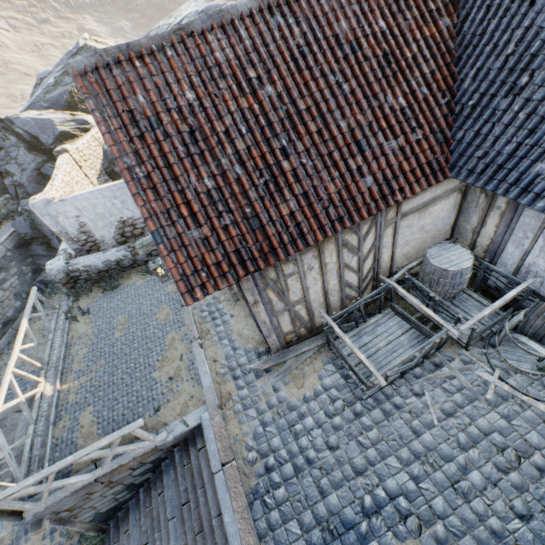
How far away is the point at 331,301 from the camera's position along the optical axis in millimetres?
6348

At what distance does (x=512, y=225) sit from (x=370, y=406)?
458 cm

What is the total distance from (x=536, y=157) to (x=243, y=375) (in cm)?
678

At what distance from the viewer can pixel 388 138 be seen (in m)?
5.01

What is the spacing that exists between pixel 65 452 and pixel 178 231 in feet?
19.9

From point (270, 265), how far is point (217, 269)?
88 cm

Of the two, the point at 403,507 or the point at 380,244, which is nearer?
the point at 403,507

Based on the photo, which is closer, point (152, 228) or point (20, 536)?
point (152, 228)

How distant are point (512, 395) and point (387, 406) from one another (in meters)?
2.23

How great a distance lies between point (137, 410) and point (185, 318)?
256 centimetres

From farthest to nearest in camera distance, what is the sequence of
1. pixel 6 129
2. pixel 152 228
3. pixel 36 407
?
pixel 6 129 > pixel 36 407 > pixel 152 228

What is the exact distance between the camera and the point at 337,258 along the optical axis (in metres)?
5.49

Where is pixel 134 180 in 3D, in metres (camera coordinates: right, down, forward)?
(-2.24, -1.49, 4.43)

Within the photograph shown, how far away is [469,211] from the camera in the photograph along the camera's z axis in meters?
6.15

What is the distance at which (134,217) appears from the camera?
9750 mm

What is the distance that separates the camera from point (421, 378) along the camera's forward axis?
5621 millimetres

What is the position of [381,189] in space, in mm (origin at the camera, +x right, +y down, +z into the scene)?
(1967, -1504, 4938)

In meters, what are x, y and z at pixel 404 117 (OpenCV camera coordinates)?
(2.48, -2.91, 5.13)

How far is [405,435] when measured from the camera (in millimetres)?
5027

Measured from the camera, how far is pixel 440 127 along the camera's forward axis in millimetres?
5188

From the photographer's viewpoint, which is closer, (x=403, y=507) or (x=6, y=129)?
(x=403, y=507)

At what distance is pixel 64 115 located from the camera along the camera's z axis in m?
16.7

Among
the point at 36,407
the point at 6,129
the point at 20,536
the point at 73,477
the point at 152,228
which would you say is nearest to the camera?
the point at 152,228
